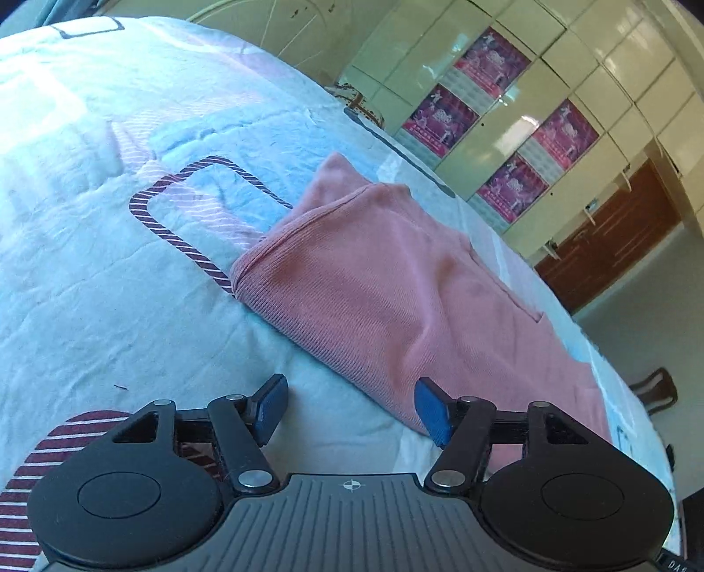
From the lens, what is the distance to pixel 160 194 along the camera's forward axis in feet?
0.53

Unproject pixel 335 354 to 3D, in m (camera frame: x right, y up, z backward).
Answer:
(-0.010, -0.024, -0.165)

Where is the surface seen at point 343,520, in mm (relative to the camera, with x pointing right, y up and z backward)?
(-2, -38, -50)

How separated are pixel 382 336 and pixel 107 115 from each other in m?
0.26

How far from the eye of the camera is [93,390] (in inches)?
3.55

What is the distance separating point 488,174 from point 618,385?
1.97 meters

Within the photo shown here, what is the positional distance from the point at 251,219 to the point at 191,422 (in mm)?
146

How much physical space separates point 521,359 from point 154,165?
0.34m

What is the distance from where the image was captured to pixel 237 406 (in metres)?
0.10

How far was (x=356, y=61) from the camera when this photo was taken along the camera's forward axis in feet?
6.10

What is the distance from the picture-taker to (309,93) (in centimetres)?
43.6

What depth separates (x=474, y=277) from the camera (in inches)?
12.74

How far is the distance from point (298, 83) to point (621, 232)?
3385 mm

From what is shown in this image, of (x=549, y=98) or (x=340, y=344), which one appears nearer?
(x=340, y=344)

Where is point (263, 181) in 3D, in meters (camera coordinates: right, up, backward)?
(-0.069, 0.095, -0.233)

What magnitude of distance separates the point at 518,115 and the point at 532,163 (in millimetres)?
371

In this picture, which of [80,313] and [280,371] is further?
[280,371]

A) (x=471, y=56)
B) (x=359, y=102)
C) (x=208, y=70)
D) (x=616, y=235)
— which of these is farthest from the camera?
(x=616, y=235)

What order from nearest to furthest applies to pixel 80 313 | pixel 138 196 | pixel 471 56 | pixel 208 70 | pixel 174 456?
pixel 174 456
pixel 80 313
pixel 138 196
pixel 208 70
pixel 471 56

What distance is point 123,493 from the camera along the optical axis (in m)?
0.05

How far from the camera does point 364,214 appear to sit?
26.2 centimetres

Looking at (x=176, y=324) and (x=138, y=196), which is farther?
(x=138, y=196)

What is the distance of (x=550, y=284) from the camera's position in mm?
2981
